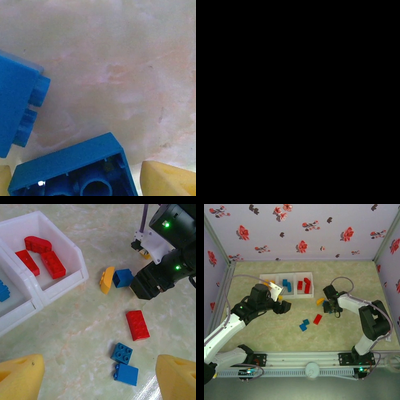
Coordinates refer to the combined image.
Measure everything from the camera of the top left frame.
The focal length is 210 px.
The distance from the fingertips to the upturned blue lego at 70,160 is 9 mm.
